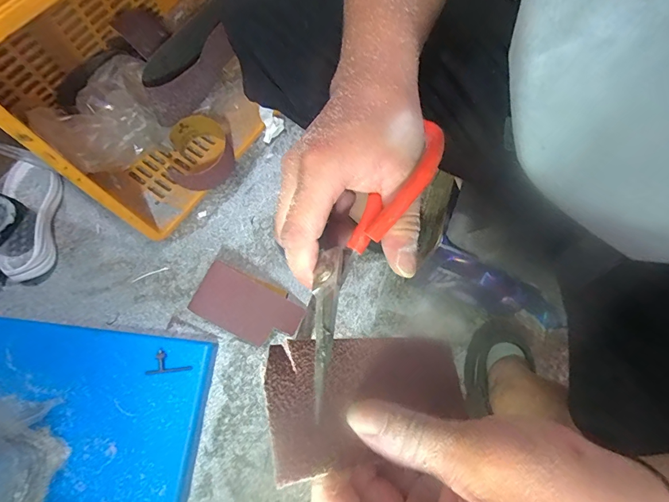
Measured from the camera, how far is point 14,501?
56.3 cm

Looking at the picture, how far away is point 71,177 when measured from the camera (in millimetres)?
527

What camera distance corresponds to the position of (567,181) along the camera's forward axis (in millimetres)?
266

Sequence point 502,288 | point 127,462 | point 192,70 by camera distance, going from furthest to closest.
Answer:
point 192,70
point 127,462
point 502,288

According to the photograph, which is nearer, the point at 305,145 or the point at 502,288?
the point at 305,145

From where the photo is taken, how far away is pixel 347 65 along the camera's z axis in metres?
0.252

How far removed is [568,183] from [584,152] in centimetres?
2.3

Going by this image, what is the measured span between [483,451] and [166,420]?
636mm

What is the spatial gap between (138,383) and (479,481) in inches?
26.18

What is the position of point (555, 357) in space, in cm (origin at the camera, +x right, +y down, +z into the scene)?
(41.0, 19.7, 71.1)

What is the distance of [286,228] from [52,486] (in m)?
0.691

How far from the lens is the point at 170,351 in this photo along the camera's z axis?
66.9cm

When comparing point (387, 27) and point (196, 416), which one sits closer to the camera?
point (387, 27)

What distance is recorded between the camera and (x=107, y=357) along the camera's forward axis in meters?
0.675

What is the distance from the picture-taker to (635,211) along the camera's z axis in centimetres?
23.5

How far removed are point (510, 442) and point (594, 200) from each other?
192 mm

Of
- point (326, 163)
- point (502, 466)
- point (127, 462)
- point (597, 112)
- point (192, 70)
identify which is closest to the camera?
point (502, 466)

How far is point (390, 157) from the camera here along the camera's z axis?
210 mm

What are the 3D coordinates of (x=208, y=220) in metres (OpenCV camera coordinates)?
(-0.264, -0.064, 0.804)

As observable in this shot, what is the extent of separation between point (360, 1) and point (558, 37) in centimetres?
13.1

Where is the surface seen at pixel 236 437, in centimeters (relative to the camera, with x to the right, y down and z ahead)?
(-17.2, 32.8, 67.3)

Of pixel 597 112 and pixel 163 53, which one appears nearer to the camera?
pixel 597 112

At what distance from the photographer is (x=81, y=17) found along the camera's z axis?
77.1cm
